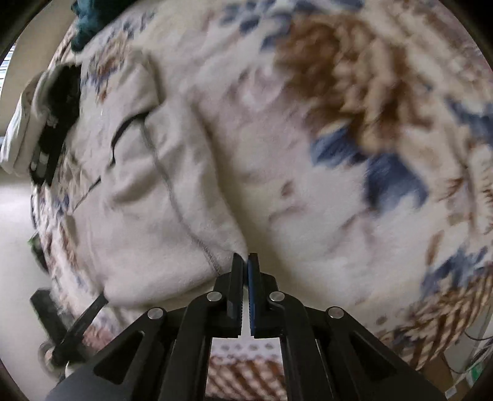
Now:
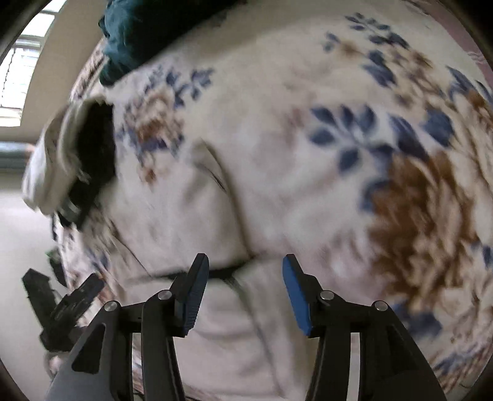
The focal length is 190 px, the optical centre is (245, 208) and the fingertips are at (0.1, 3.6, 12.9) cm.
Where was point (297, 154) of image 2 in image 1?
[209, 33]
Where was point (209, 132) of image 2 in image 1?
[147, 44]
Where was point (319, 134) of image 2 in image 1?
[227, 17]
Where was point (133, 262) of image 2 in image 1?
[84, 180]
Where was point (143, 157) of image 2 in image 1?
[100, 86]
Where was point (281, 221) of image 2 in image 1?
[192, 77]
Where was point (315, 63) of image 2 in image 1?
out of view
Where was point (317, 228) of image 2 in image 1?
[223, 72]
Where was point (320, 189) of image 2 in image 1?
[226, 48]
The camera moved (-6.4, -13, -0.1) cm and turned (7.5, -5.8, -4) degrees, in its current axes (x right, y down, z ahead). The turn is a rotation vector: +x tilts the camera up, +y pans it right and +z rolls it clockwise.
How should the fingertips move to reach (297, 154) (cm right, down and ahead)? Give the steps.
Match in image 1: (209, 33)
Lens distortion: too large to triangulate
Depth: about 17.2 cm
Right of the camera: about 5.1 cm
Down from the camera: about -5.2 cm
From the fingertips = (right, down, depth) - fingertips = (5.1, -5.2, 17.2) - (0.1, 3.6, 12.9) = (5.0, -8.8, 4.3) cm
Between the fingers? no
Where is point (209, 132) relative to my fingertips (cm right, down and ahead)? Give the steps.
Match in image 1: (147, 44)
Lens distortion: too large to triangulate
Depth: about 21.3 cm
Right of the camera: about -4.2 cm
Down from the camera: about -9.1 cm
From the fingertips = (right, down, depth) - fingertips = (-4.2, -9.1, 21.3) - (0.1, 3.6, 12.9) = (-4.3, -12.7, 8.4) cm
Between the fingers? no
